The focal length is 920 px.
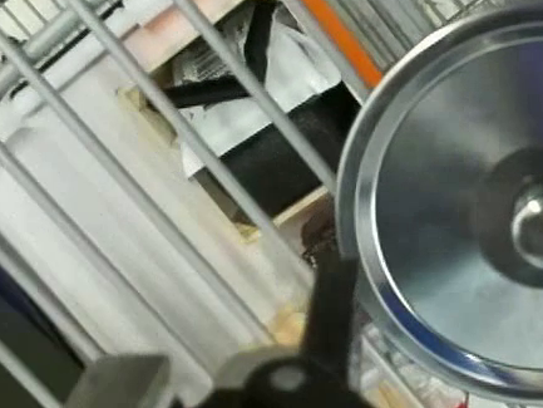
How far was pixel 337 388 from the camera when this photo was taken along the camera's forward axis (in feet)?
0.389

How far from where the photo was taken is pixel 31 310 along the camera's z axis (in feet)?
2.273

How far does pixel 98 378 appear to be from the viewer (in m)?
0.117

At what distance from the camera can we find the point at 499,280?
0.182 metres

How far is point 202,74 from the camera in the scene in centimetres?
61.6

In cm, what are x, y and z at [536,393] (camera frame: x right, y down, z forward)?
(5.4, 3.9, 18.3)

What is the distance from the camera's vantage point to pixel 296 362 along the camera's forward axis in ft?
0.408

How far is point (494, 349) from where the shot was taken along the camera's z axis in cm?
18.4

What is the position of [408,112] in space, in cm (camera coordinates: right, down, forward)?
(2.7, -1.8, 17.8)

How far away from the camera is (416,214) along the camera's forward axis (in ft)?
0.601

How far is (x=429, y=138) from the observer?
17.9 centimetres

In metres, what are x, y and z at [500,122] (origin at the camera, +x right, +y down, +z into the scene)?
(0.045, -0.016, 0.176)
